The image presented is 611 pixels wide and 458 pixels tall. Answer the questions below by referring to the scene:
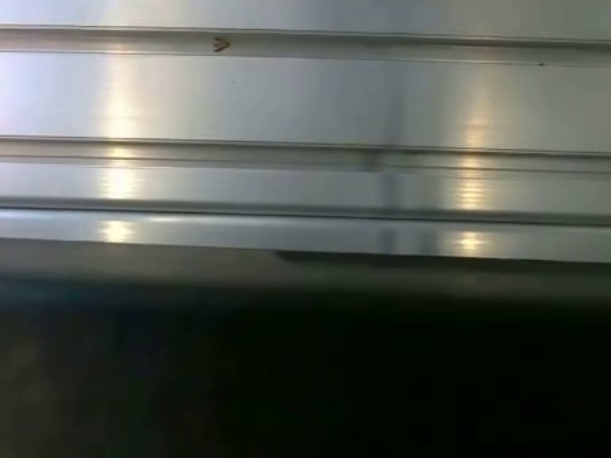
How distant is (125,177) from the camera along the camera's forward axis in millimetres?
187

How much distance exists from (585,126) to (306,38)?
0.336ft

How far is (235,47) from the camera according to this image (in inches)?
7.41

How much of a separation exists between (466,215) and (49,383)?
14.5 cm

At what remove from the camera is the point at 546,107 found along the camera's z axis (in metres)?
0.197

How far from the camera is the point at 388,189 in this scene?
0.195 meters

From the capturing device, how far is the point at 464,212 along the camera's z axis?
197mm

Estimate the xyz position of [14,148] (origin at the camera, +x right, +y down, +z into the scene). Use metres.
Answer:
(-0.103, -0.029, 0.183)

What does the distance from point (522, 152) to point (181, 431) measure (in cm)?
14.7

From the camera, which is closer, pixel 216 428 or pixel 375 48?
pixel 216 428

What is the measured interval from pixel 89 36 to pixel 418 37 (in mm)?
115

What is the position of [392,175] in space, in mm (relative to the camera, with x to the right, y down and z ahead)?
(30, -19, 195)

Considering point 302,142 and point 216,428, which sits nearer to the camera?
point 216,428

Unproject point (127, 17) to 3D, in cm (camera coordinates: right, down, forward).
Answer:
(-6.2, -7.4, 18.4)

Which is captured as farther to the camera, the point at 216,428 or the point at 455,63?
the point at 455,63

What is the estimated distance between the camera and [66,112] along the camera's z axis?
0.598 feet

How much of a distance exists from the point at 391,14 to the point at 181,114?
0.266 ft

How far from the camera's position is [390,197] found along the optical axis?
19.5 centimetres

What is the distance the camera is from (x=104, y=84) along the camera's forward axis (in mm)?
184

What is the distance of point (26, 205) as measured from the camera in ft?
0.604

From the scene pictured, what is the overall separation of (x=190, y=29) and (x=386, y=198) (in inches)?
3.57
